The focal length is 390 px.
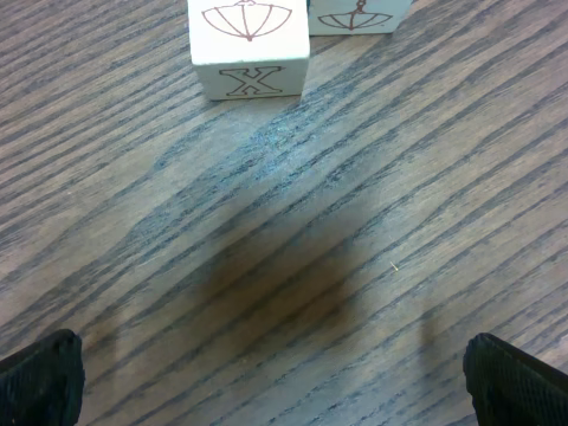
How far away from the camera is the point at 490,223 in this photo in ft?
0.408

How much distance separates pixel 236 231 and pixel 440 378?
0.080 meters

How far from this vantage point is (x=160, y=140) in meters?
0.122

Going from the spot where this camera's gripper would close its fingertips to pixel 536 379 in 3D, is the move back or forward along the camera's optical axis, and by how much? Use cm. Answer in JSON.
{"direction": "back", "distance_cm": 2.5}

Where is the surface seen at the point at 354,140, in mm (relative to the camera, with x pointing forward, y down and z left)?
(124, -24, -23)

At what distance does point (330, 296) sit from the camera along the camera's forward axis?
0.122 metres

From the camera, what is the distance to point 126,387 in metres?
0.119

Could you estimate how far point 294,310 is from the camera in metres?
0.122

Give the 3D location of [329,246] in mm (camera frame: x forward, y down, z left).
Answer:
(123, 11, -15)

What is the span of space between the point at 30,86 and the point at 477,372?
0.501ft

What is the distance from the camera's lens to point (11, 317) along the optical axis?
119 millimetres

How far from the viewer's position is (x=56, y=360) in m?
0.081

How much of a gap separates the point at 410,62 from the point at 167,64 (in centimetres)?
7.9

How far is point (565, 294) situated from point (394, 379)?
0.205 feet

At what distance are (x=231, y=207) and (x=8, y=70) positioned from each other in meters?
0.084

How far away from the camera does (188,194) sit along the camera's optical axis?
12.2cm

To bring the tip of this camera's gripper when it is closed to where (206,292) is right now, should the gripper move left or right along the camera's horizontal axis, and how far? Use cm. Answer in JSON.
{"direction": "left", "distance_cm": 2.4}

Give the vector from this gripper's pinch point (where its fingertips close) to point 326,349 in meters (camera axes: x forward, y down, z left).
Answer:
(0.027, 0.009, -0.014)

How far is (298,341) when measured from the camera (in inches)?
4.78

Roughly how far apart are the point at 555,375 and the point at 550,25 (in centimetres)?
11.7

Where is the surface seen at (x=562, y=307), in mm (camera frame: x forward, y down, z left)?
(124, 31, -91)

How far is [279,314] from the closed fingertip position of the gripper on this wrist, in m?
0.027
